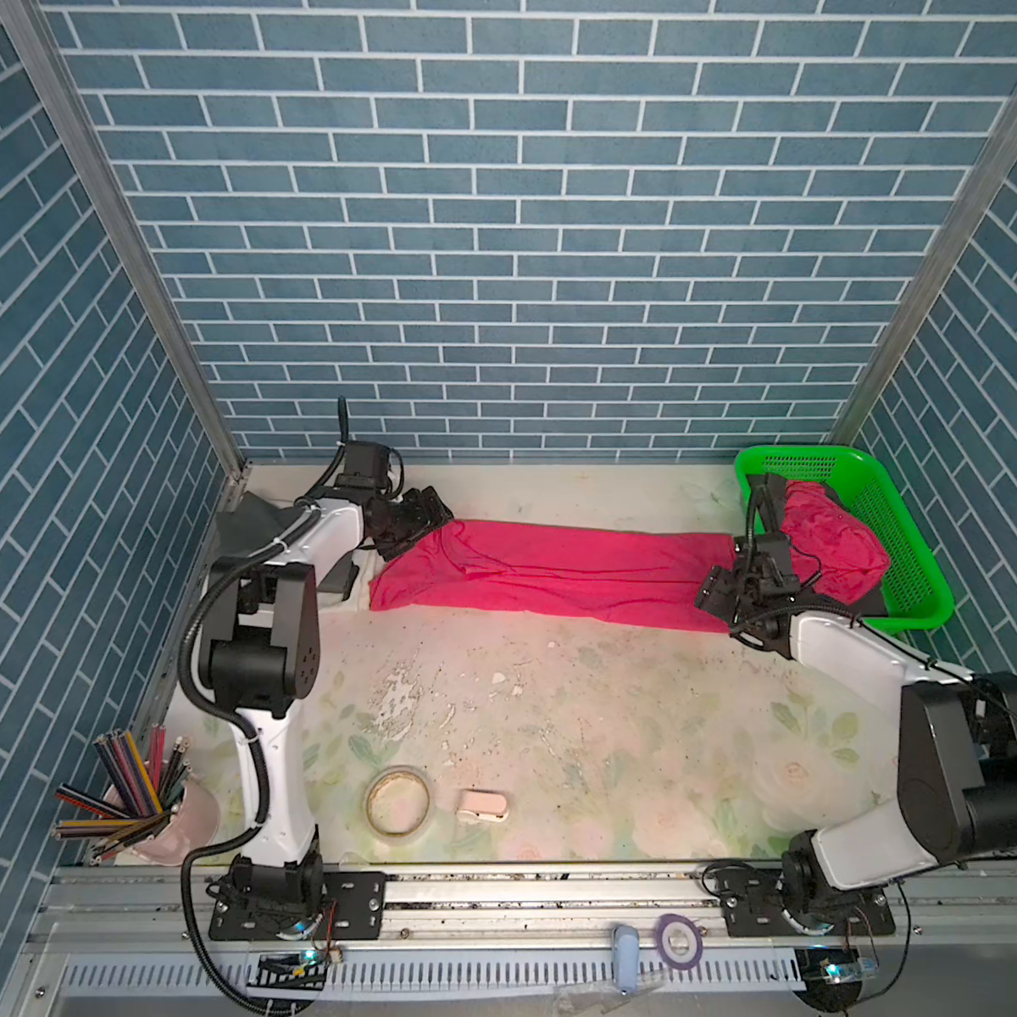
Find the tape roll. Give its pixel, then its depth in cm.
(398, 801), 83.5 cm
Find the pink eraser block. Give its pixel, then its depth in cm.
(475, 801), 80.7 cm
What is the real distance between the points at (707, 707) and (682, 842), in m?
0.196
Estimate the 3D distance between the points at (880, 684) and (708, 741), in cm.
39.4
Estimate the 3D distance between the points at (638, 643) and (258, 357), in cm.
80.6
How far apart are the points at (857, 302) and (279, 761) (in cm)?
106.1
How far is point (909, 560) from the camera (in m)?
1.006
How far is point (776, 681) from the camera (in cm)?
95.4
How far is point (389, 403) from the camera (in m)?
1.162
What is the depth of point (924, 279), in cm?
96.1
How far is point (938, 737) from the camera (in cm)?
45.9
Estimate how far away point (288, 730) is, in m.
0.588
